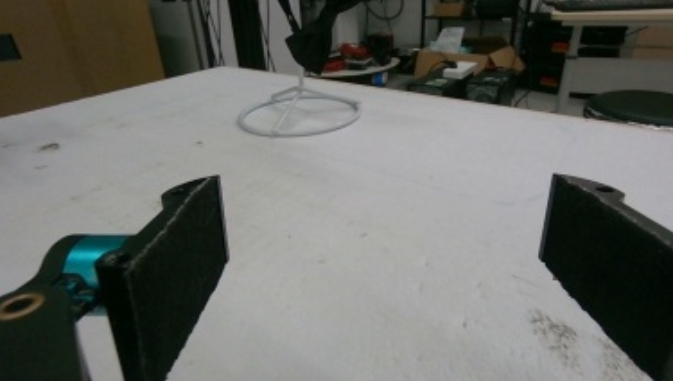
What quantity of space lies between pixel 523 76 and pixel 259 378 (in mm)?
2953

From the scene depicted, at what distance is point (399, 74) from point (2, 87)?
269.4cm

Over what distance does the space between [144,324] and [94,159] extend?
0.359 metres

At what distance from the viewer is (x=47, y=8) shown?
5.213ft

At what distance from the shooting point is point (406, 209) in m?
0.255

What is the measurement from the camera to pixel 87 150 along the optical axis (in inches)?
15.06

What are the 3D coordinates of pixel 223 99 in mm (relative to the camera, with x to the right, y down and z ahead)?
(-150, -121, 517)

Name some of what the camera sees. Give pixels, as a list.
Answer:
- bow tie (320, 27)

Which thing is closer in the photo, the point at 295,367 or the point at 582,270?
the point at 582,270

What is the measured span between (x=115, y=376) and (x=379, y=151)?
246mm

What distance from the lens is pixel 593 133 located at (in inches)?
13.60

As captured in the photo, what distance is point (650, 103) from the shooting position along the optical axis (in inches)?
41.55

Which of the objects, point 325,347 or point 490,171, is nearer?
point 325,347

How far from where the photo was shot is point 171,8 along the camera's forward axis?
2231 mm

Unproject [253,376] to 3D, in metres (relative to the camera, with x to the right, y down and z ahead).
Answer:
(-0.032, 0.073, 0.155)

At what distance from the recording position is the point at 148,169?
1.098ft

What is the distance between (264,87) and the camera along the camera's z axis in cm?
56.4
